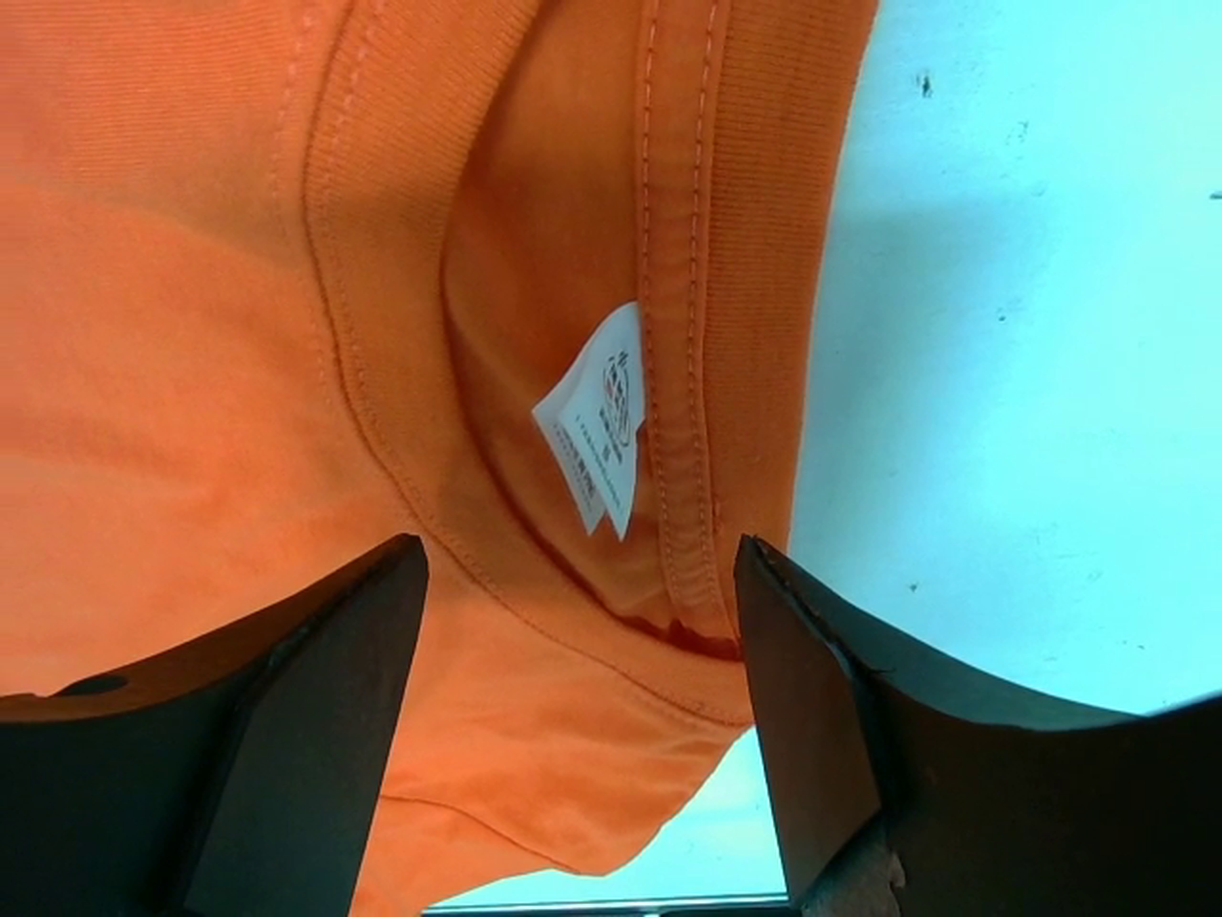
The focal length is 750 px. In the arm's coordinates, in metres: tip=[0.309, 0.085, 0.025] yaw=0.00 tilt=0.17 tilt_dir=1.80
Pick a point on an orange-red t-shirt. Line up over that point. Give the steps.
Orange-red t-shirt: at (319, 237)
Where the gripper would land: (584, 510)
Offset right in the picture ≈ -0.038 m
Offset up in the picture ≈ 0.064 m
Picture right, in the arm's axes = (cos(yaw), sin(yaw)) = (cos(0.00), sin(0.00)) = (1.000, 0.000)
Picture up, in the arm's axes = (-sin(yaw), cos(yaw)) = (0.000, 1.000)
Move = offset right × picture right + offset up × picture up = -0.038 × (1.000, 0.000) + 0.064 × (0.000, 1.000) = (-0.038, 0.064) m
Goal = tip + move = (0.309, 0.085) + (-0.038, 0.064) = (0.271, 0.149) m
Distance to move = √((-0.038)² + 0.064²) = 0.074 m
Lined up already (within 0.02 m)? 0.074 ≥ 0.02, so no
